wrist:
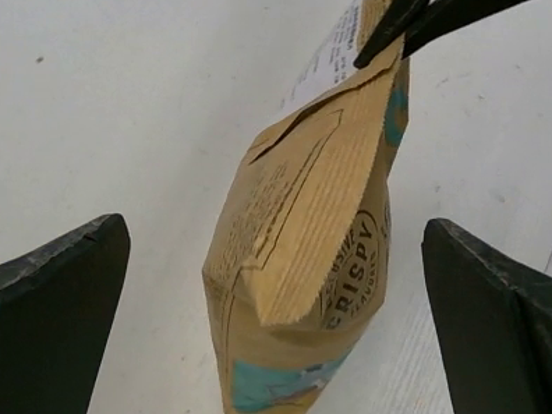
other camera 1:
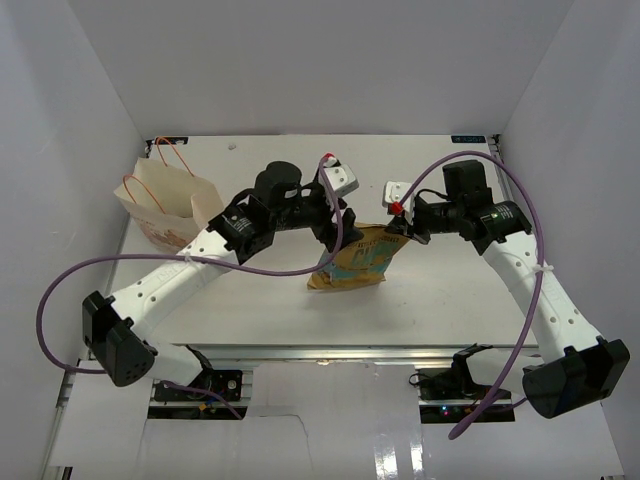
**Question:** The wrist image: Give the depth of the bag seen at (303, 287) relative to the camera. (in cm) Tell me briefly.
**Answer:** Roughly 14.6 cm.

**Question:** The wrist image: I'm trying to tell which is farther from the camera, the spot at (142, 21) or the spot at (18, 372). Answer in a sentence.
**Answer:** The spot at (142, 21) is the farther one.

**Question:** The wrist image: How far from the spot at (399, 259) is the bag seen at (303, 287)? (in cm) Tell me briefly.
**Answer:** approx 31.4 cm

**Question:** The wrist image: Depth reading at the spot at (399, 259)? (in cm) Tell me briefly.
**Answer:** Roughly 44.5 cm.

